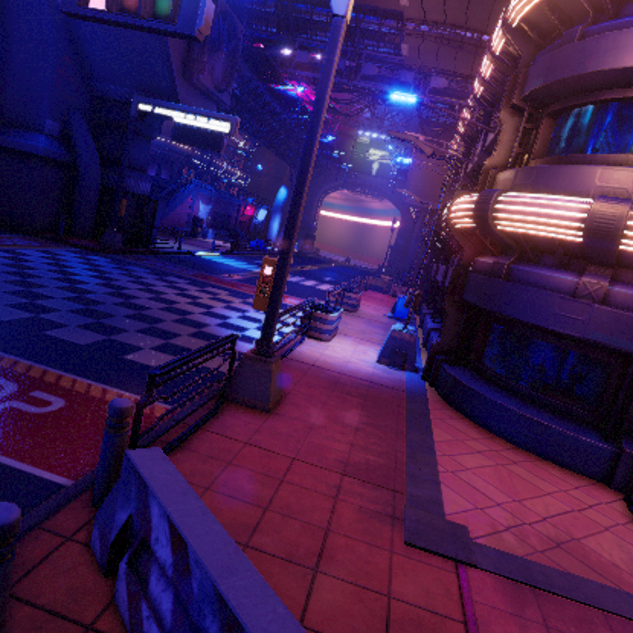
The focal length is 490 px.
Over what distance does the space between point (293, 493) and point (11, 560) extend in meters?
3.41

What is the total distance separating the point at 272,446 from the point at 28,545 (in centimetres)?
339

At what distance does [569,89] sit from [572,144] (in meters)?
1.05

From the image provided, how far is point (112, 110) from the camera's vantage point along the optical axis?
83.0 feet

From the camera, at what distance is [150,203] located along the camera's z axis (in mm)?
27951

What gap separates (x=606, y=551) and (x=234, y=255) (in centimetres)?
3537

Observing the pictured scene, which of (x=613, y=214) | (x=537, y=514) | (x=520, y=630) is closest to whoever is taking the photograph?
(x=520, y=630)

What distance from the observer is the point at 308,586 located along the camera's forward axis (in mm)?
4335

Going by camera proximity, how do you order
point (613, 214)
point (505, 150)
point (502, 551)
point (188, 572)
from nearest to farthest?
point (188, 572), point (502, 551), point (613, 214), point (505, 150)

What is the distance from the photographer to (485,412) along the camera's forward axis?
32.9ft

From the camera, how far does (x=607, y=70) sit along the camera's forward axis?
8.81 m

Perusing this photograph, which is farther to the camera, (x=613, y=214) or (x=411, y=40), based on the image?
(x=411, y=40)

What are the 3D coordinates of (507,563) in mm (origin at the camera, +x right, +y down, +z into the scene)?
(2108, 2740, 5422)

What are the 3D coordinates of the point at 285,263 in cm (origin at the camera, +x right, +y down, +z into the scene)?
(-51, -88, 801)

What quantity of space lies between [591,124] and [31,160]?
22741 mm

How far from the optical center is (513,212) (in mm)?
9430

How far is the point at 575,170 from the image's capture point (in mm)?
9047

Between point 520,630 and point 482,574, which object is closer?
point 520,630

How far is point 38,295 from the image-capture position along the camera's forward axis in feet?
41.3

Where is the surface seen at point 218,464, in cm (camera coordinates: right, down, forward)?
(-122, 184, 603)

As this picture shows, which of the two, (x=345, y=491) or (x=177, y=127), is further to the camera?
(x=177, y=127)

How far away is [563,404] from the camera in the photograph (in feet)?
30.9

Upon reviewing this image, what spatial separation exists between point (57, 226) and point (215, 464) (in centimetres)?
2290
